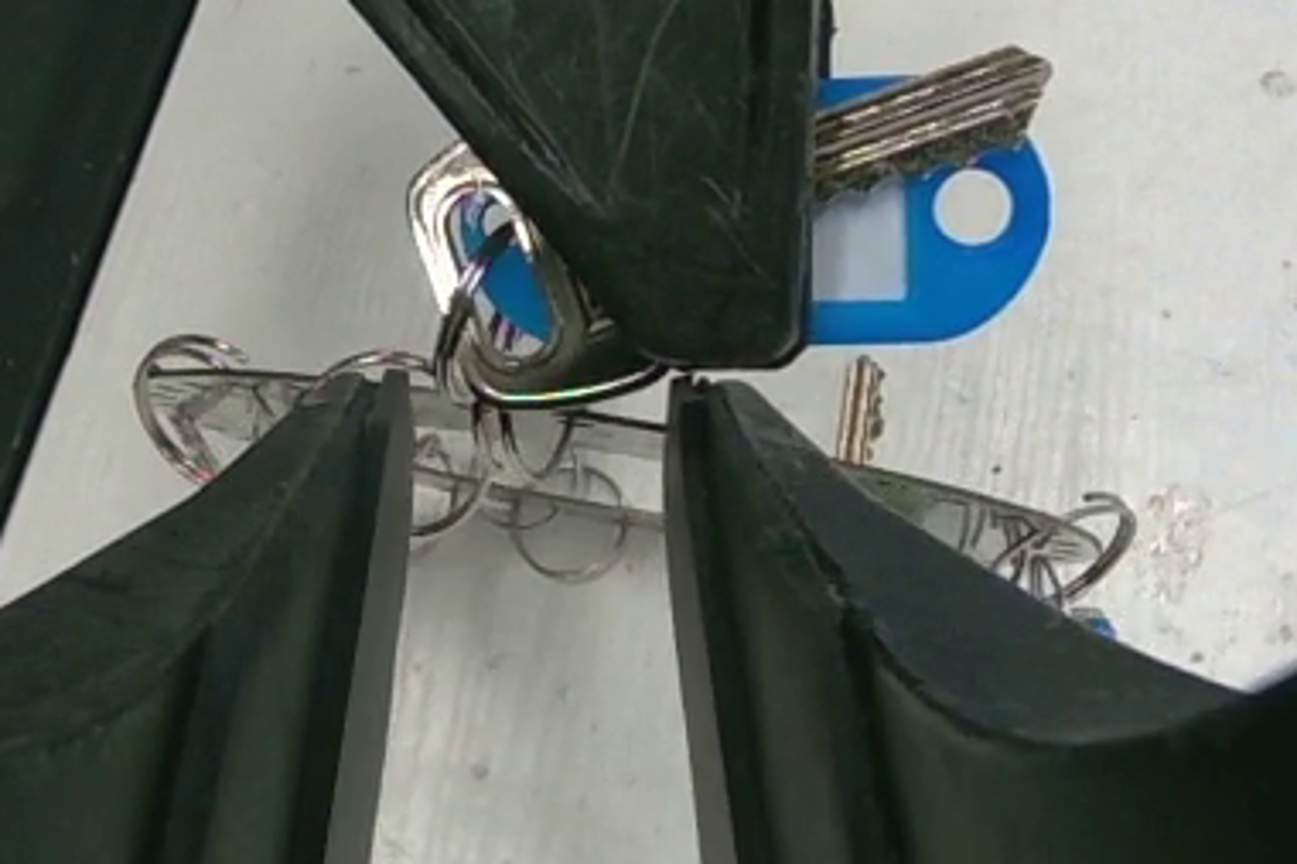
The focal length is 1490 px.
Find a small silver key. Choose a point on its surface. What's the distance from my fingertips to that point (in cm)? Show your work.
Where the fingertips would meet: at (532, 415), depth ≈ 14.9 cm
Small silver key: at (950, 114), depth ≈ 11.8 cm
Forward = object depth - fingertip depth = 11.8 - 14.9 = -3.1 cm
Right of the fingertips ≈ 3.4 cm
Down from the fingertips ≈ -2.8 cm
Distance = √(forward² + right² + down²) = √((-3.1)² + 3.4² + (-2.8)²) = 5.4 cm
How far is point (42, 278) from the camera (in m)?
0.322
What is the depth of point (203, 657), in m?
0.078
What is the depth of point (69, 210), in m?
0.328
